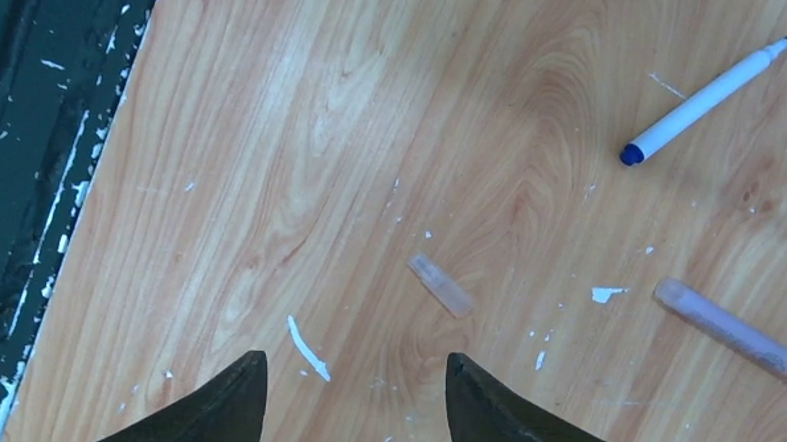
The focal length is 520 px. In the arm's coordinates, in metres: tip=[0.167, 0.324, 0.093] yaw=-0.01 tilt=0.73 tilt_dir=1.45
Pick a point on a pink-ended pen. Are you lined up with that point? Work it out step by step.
Pink-ended pen: at (673, 294)
Spot straight below the gripper: (326, 312)
Gap right in the picture ≈ 0.154 m
Gap up in the picture ≈ 0.010 m
Picture right, in the arm's axes = (cos(yaw), sin(yaw)) = (cos(-0.01), sin(-0.01)) = (1.000, -0.010)
Picture up, in the arm's axes = (-sin(yaw), cos(yaw)) = (0.010, 1.000)
Move = gap right * picture right + gap up * picture up = 0.154 * (1.000, -0.010) + 0.010 * (0.010, 1.000) = (0.154, 0.008) m
Target = tip + move = (0.167, 0.324) + (0.154, 0.008) = (0.321, 0.332) m
Length of the move = sqrt(0.154^2 + 0.008^2) = 0.154 m
Lined up (within 0.02 m)? 0.154 >= 0.02, so no
